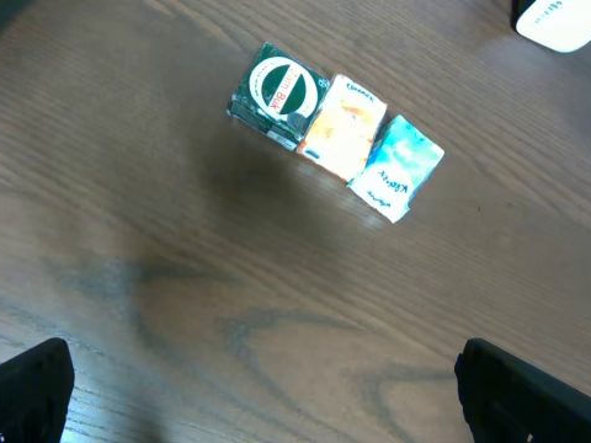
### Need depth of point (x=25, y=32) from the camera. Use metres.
0.270 m

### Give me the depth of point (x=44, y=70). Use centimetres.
26.9 cm

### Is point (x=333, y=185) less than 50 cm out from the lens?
Yep

